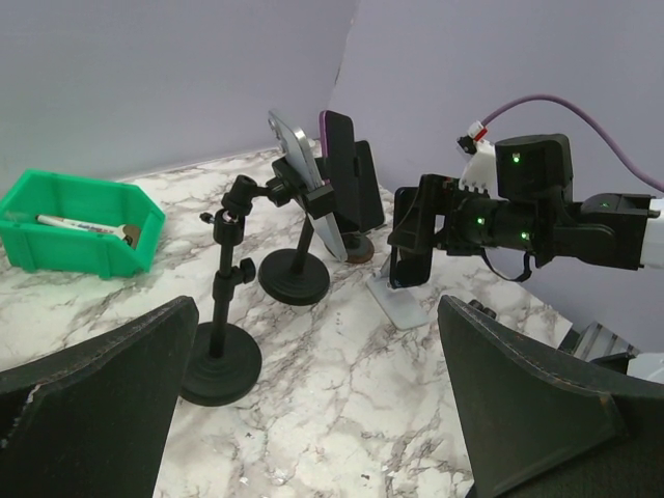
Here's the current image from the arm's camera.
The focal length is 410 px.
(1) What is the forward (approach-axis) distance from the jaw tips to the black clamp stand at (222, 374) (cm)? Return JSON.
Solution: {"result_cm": 11.4}
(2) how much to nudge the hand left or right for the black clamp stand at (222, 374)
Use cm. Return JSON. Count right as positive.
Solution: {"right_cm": -12.4}
